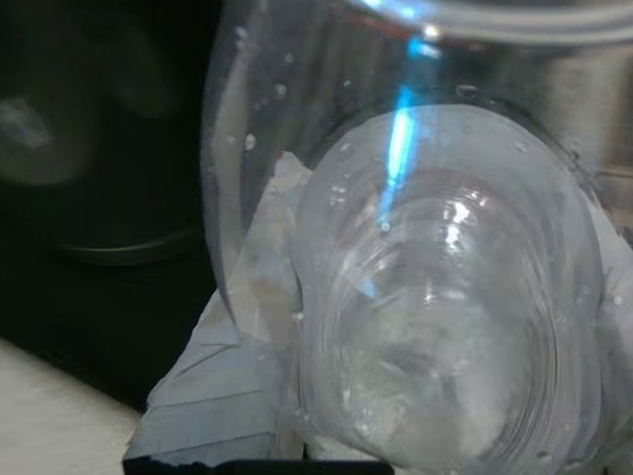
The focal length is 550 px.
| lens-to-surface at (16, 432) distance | 9.7 inches |
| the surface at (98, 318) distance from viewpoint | 10.3 inches |
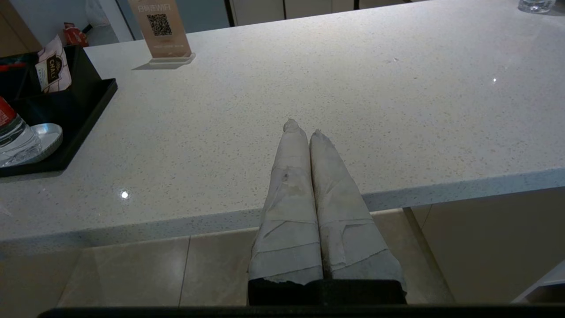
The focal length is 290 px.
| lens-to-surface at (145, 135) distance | 17.7 inches |
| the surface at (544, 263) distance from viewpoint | 23.9 inches |
